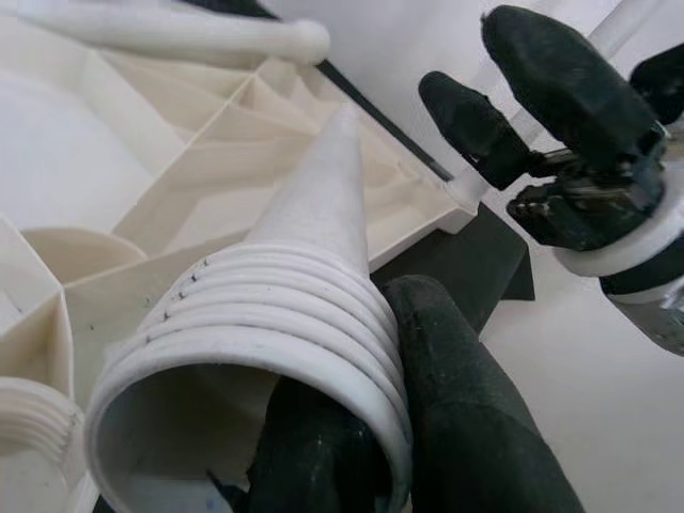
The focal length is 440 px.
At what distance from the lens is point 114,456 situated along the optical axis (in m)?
0.064

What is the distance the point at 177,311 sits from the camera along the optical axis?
61 millimetres

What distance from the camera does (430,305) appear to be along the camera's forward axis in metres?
0.073

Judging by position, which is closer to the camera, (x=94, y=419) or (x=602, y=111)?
(x=94, y=419)

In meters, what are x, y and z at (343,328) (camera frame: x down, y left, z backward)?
(0.010, 0.001, -0.062)

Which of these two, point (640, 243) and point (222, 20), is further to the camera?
point (222, 20)

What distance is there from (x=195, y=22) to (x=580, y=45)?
0.918 feet

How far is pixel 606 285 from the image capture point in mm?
202

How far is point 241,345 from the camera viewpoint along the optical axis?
54 mm

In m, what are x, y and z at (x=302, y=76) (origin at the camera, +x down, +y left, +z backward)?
(-0.193, 0.048, -0.461)

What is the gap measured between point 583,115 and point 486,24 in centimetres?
4.3

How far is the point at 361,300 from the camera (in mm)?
69

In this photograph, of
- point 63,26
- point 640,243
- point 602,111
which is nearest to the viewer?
point 602,111

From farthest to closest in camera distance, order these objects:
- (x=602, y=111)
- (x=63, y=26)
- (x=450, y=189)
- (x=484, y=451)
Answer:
(x=450, y=189) → (x=63, y=26) → (x=602, y=111) → (x=484, y=451)

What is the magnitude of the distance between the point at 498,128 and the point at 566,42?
0.084 m

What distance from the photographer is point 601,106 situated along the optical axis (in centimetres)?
13.2

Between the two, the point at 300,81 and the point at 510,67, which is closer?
the point at 510,67

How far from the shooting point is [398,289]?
8.1 centimetres

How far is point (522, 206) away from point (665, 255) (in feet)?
0.195

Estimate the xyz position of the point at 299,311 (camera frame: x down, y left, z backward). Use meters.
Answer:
(0.007, 0.007, -0.061)

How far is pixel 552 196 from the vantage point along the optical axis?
0.187 metres
